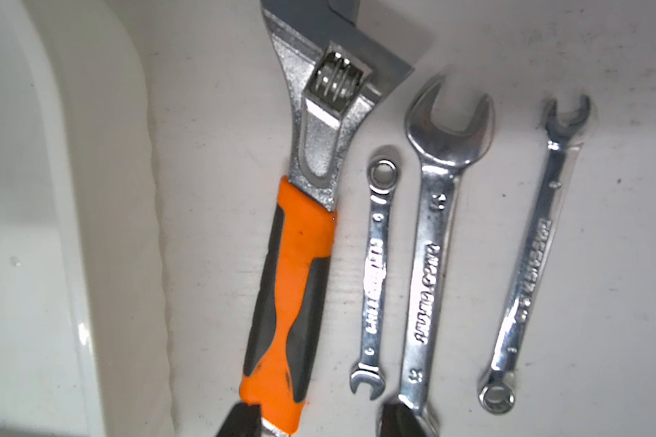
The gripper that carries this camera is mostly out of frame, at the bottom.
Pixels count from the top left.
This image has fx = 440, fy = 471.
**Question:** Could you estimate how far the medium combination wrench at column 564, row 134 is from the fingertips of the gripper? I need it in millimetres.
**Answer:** 120 millimetres

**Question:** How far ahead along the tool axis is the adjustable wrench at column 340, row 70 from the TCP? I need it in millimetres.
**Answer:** 79 millimetres

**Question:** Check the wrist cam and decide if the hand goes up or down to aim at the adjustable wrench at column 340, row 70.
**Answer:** up

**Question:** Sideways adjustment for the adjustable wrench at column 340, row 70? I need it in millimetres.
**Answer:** 9 millimetres to the right

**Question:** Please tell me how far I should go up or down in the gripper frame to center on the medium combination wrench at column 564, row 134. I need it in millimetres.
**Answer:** 35 millimetres up

